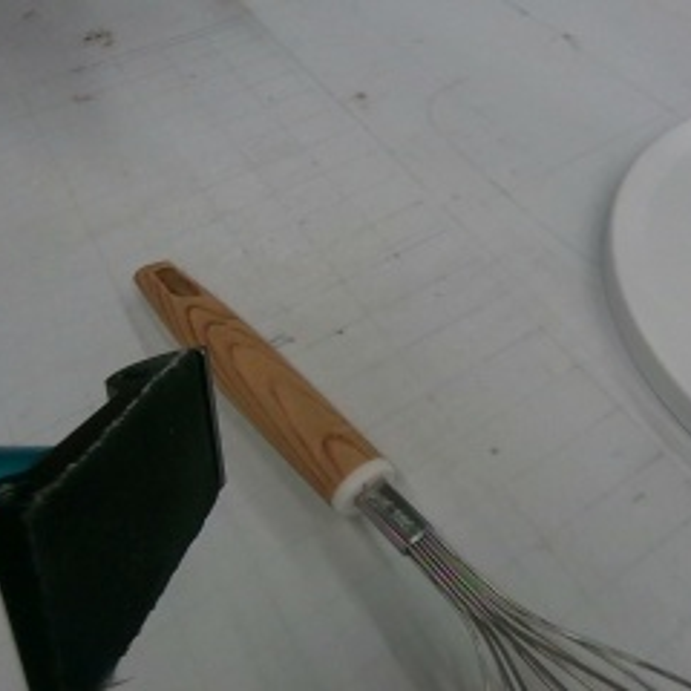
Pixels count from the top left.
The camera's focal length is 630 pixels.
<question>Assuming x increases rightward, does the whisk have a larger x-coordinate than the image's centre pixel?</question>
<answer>yes</answer>
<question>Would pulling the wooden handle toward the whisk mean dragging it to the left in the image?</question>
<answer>no</answer>
